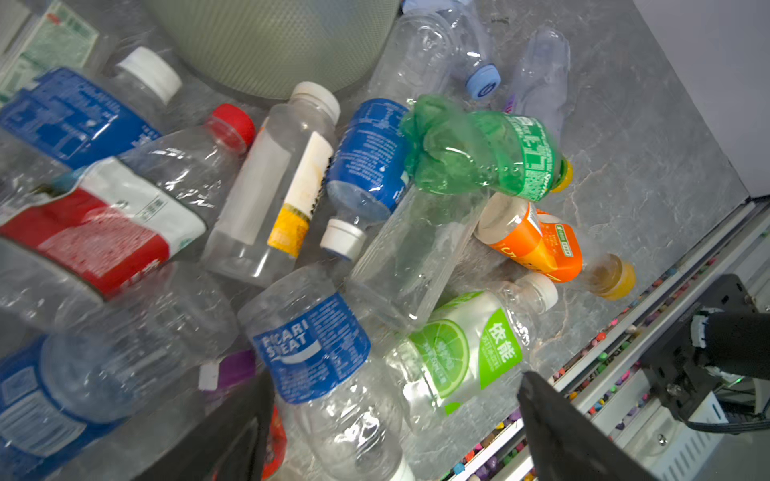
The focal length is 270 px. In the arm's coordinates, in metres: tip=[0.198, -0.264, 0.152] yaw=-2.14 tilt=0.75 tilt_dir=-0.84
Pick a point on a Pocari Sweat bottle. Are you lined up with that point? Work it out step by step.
Pocari Sweat bottle: at (303, 329)
Spot straight below the gripper: (354, 355)
Offset right in the picture ≈ -0.033 m
Offset up in the picture ≈ 0.016 m
Picture right, in the arm's axes = (cos(yaw), sin(yaw)) = (cos(-2.14), sin(-2.14)) = (-0.539, -0.842)
Picture up, in the arm's axes = (-sin(yaw), cos(yaw)) = (0.842, -0.539)
Move = offset right × picture right + offset up × picture up = -0.033 × (-0.539, -0.842) + 0.016 × (0.842, -0.539) = (0.031, 0.019) m
Goal = tip + move = (0.198, -0.264) + (0.031, 0.019) = (0.229, -0.245) m
Length of the move = √(0.031² + 0.019²) = 0.036 m
Lined up (within 0.02 m)? 0.036 ≥ 0.02, so no
